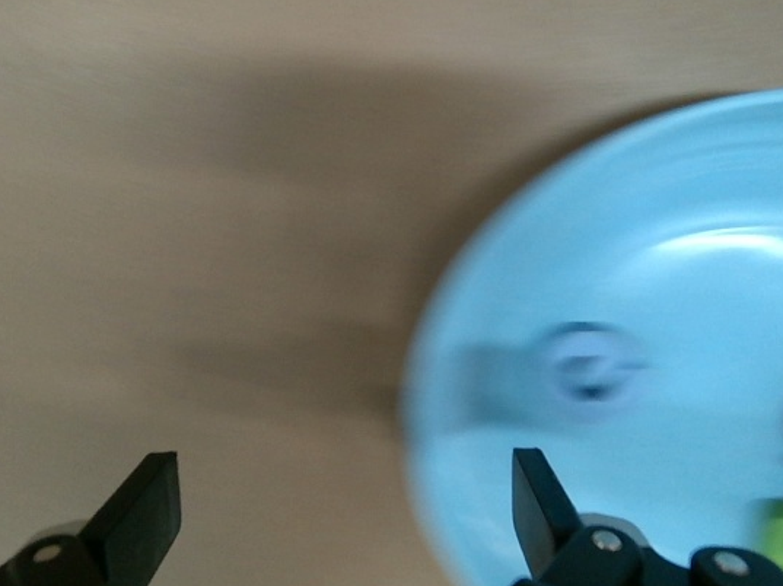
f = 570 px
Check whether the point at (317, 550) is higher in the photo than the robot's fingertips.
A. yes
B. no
B
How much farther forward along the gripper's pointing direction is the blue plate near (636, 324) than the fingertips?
0.9cm
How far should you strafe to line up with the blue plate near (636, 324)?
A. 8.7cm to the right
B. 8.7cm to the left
A
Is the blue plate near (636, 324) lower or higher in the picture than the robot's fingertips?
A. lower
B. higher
B
